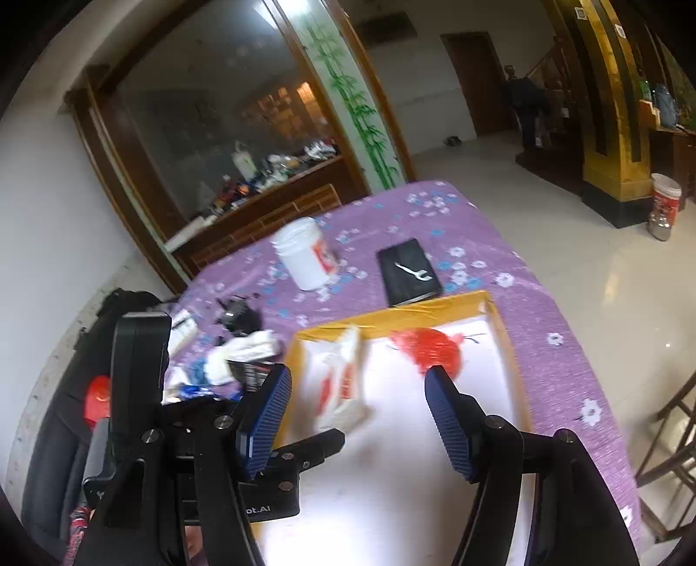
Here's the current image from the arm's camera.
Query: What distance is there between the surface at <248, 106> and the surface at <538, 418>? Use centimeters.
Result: 161.0 cm
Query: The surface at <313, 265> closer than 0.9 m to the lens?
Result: yes
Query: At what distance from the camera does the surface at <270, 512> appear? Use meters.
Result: 0.091 m
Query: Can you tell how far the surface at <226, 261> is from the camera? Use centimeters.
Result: 82.1 cm
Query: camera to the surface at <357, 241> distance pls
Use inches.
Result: 22.0 in
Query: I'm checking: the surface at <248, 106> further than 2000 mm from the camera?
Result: no
